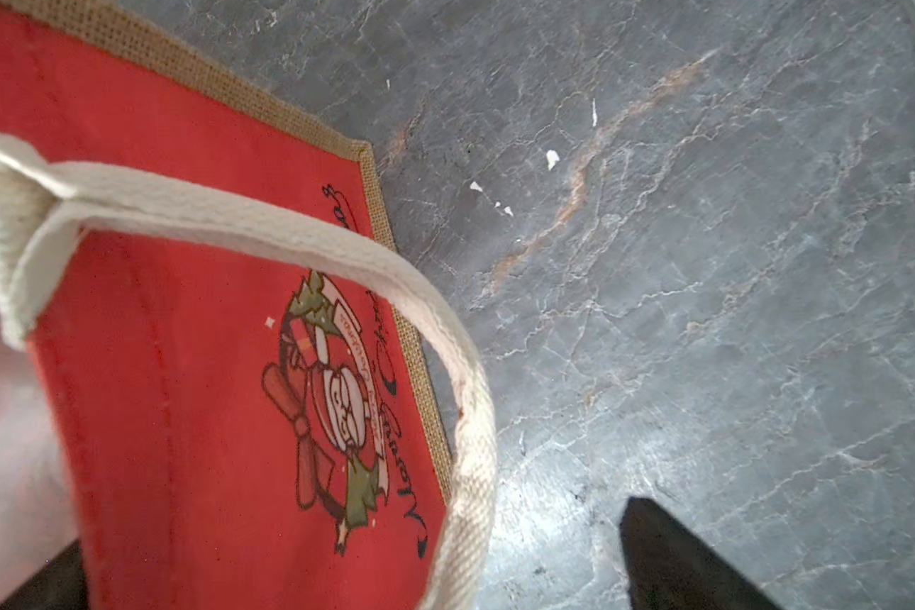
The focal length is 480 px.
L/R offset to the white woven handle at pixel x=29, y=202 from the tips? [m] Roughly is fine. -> 0.06 left
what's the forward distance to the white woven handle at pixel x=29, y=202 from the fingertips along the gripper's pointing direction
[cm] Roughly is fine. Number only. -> 1
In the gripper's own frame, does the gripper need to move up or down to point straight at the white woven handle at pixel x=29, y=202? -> up
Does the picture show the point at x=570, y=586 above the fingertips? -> no
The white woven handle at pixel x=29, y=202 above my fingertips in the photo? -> yes
